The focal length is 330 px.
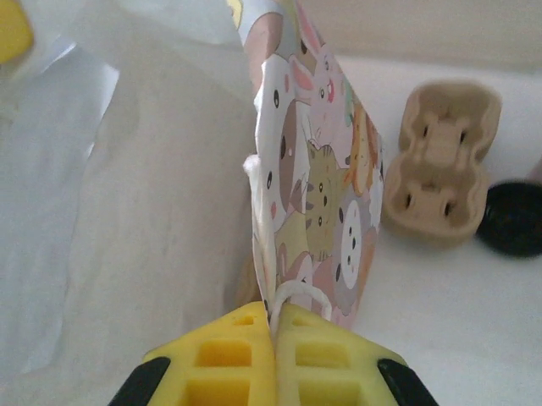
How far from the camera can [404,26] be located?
57.1cm

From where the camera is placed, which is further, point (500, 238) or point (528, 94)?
point (528, 94)

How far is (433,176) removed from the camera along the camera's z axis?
1.320 ft

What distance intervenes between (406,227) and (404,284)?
0.09 meters

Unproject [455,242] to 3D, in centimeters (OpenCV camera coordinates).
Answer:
(20.0, 4.2, 35.6)

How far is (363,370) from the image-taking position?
0.06 m

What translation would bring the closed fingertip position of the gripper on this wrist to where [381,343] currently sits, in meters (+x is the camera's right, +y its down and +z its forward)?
(0.127, 0.128, 0.286)

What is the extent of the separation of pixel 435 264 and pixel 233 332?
399mm

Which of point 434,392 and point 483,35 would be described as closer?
point 434,392

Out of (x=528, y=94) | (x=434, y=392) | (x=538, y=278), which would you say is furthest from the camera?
(x=528, y=94)

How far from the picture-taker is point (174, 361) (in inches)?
2.47

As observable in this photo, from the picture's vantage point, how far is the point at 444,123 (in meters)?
0.45

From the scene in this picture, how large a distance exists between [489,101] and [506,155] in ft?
0.32

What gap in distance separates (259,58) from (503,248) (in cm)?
40.2

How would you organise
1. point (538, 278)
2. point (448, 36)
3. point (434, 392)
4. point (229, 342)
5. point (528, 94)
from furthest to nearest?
point (448, 36)
point (528, 94)
point (538, 278)
point (434, 392)
point (229, 342)

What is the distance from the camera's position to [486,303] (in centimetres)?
37.5

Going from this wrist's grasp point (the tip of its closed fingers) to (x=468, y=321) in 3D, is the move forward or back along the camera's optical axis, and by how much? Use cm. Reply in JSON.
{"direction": "forward", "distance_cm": 27.6}

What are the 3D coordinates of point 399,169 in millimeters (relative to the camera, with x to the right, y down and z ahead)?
(155, -40, 395)

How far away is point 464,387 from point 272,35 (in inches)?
15.84

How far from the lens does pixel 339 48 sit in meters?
0.66

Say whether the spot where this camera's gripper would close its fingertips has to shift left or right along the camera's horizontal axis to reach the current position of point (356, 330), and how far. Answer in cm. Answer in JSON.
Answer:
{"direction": "right", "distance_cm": 10.2}

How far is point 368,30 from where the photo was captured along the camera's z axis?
0.60 metres

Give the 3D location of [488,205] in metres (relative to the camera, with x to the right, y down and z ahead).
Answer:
(0.264, 0.004, 0.398)

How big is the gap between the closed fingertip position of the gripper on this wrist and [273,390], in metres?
0.04

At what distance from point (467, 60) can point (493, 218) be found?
0.33 m

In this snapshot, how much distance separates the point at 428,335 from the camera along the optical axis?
37.3 cm

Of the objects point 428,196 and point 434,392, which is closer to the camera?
point 434,392
